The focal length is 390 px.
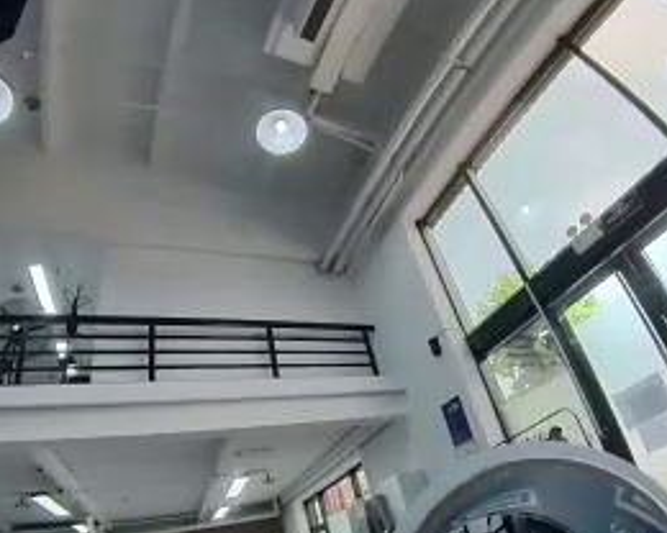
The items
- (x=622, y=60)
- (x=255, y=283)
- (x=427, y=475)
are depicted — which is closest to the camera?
(x=622, y=60)

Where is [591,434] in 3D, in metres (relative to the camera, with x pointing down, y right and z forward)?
(1.176, 1.933, 2.323)

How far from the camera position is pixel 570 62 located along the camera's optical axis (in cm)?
313.7

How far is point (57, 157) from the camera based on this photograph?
16.464 ft

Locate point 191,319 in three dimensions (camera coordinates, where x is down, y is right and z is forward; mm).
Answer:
(511, -1520, 4112)

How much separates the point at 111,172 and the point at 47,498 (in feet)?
13.627

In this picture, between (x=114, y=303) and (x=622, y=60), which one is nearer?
(x=622, y=60)

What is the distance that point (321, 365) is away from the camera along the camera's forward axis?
14.452 feet

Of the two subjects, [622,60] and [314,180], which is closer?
[622,60]

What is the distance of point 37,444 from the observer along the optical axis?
2.747 meters

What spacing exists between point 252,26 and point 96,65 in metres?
1.848

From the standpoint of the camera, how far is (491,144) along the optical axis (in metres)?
3.927

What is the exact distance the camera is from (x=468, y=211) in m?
4.098

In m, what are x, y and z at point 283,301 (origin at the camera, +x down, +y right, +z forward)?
(0.416, -0.625, 4.898)

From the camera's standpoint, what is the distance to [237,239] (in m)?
5.252

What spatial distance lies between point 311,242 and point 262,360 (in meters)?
2.075

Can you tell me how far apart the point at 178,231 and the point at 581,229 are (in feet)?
14.716

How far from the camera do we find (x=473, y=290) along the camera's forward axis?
12.627 ft

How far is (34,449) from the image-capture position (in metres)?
3.056

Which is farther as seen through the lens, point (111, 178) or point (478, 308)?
point (111, 178)

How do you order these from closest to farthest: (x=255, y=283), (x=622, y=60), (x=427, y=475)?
(x=622, y=60), (x=427, y=475), (x=255, y=283)

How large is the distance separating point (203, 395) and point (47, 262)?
3.408m

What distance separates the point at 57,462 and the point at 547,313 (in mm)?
5081
